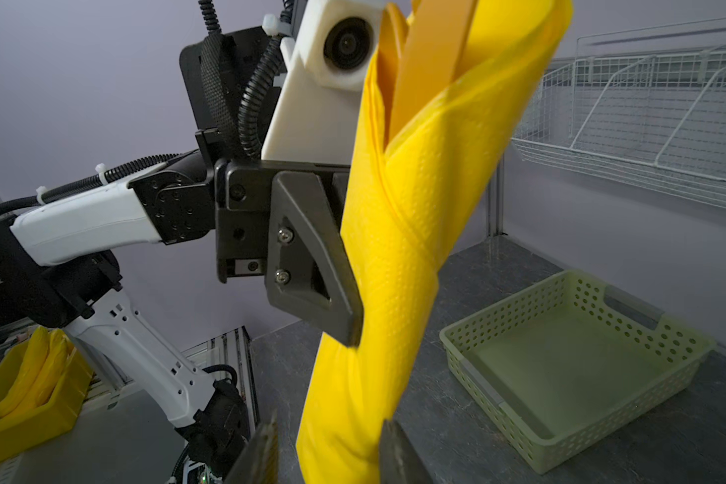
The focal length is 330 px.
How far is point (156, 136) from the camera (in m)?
0.621
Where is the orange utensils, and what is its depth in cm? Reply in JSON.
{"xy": [432, 40], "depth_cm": 7.6}
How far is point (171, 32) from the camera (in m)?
0.569
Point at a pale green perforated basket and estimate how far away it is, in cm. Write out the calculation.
Position in the image: (568, 375)
Edge pixels: (481, 408), (650, 307)
Apparent size = sqrt((650 - 481)^2 + (408 - 307)^2) = 197 px
Actual size ≈ 29.5 cm
Distance from the camera = focal length * actual size / apparent size = 330 * 29.5 / 197 = 49.4 cm
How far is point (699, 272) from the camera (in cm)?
52.8
